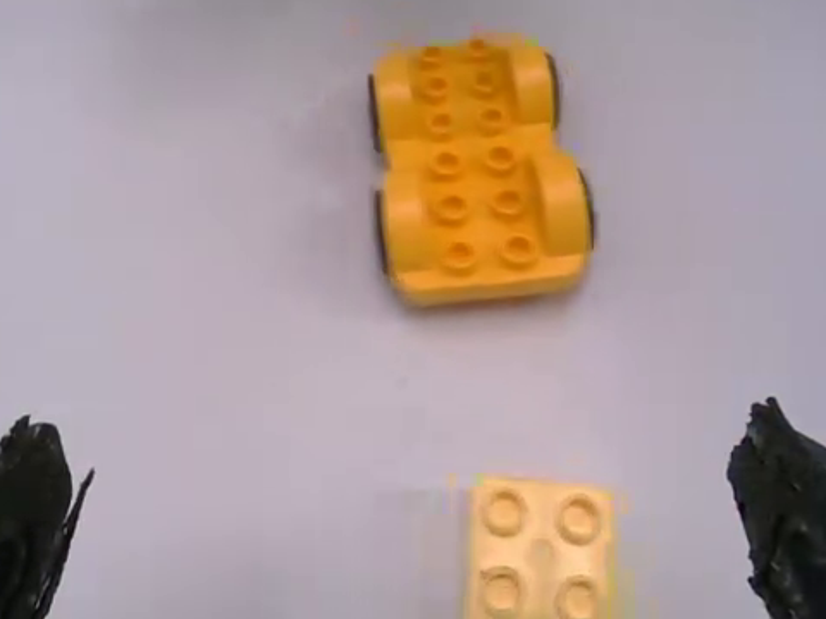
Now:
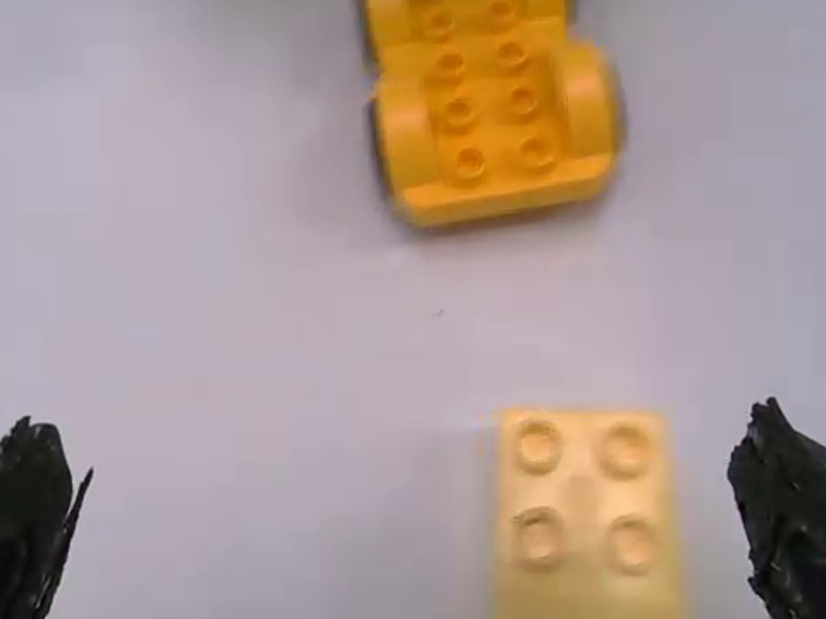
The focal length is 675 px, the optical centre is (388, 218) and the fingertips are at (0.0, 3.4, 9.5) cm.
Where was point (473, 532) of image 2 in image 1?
[442, 583]
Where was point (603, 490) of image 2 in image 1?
[558, 553]
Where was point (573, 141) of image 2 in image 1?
[552, 241]
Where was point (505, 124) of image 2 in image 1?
[492, 221]
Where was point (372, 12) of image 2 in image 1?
[381, 108]
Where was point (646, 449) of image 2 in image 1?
[597, 519]
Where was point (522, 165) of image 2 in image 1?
[507, 260]
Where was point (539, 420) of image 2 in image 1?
[508, 489]
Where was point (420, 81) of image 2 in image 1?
[420, 175]
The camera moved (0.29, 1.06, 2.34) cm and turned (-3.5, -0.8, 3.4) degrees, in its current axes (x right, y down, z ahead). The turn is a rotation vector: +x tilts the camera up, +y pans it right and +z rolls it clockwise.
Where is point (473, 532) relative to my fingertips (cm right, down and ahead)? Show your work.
Same point in image 1: (442, 583)
Lens distortion: small
Without the rotation = (442, 583) rotated by (3.5, 0.8, -3.4) degrees = (469, 528)
Disparity in x = 469 - 473 = -4 px, too small to triangulate
Depth by eye ≈ 14.1 cm
Right of the camera = (x - centre x) · depth / focal length = (473 - 388) · 14.1 / 675 = 1.8 cm
Down from the camera = (y - centre y) · depth / focal length = (532 - 218) · 14.1 / 675 = 6.6 cm
Offset = (right, down, depth) - fingertips = (1.8, 6.6, 14.1) - (0.0, 3.4, 9.5) = (1.8, 3.2, 4.6) cm
Between the fingers? no
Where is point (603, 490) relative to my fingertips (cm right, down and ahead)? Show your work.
Same point in image 1: (558, 553)
Lens distortion: small
Without the rotation = (558, 553) rotated by (3.5, 0.8, -3.4) degrees = (581, 494)
Disparity in x = 581 - 603 = -22 px
Pixels from centre = 581 - 388 = 193 px
Depth = (focal length · move right - pixels from centre · move ahead) / disparity = (675 · 0.29 - 193 · 2.34) / (-22) = (195.75 - 451.62) / (-22) = -255.87 / (-22) = 11.6 cm
Right of the camera = (x - centre x) · depth / focal length = (603 - 388) · 11.6 / 675 = 3.7 cm
Down from the camera = (y - centre y) · depth / focal length = (490 - 218) · 11.6 / 675 = 4.7 cm
Offset = (right, down, depth) - fingertips = (3.7, 4.7, 11.6) - (0.0, 3.4, 9.5) = (3.7, 1.3, 2.1) cm
Between the fingers? no
